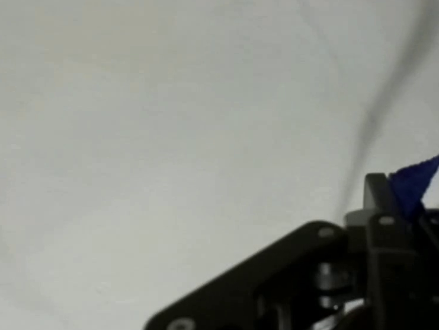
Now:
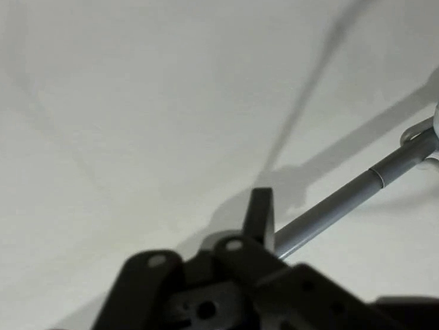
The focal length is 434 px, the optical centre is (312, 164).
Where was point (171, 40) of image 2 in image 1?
[180, 167]
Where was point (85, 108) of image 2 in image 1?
[82, 270]
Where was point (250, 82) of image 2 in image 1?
[278, 199]
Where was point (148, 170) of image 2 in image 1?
out of view
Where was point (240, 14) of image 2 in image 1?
[258, 123]
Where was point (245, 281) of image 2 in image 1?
on the gripper
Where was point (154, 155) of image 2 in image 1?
hidden
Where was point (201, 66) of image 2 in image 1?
[219, 191]
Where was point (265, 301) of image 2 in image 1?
on the gripper
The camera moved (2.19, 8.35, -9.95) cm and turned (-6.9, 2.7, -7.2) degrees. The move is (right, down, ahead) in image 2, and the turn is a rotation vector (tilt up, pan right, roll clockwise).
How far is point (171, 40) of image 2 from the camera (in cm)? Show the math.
Same point in image 1: (180, 167)
Lens distortion: small
Without the rotation = (180, 167) rotated by (6.9, -2.7, 7.2) degrees = (160, 96)
Parallax in y = 96 − 40 = 56 px
Pixels from centre = 96 − 164 = -68 px
Depth = (focal length × move down − pixels from centre × move ahead) ÷ parallax = (434 × 8.35 − (-68) × (-9.95)) ÷ 56 = (3623.9 − 676.6) ÷ 56 = 2947.3 ÷ 56 = 52.6 cm
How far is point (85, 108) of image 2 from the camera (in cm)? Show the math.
Same point in image 1: (82, 270)
Lens distortion: small
Without the rotation = (82, 270) rotated by (6.9, -2.7, 7.2) degrees = (51, 187)
Parallax in y = 187 − 108 = 79 px
Pixels from centre = 187 − 164 = 23 px
Depth = (focal length × move down − pixels from centre × move ahead) ÷ parallax = (434 × 8.35 − 23 × (-9.95)) ÷ 79 = (3623.9 − (-228.85)) ÷ 79 = 3852.75 ÷ 79 = 48.8 cm
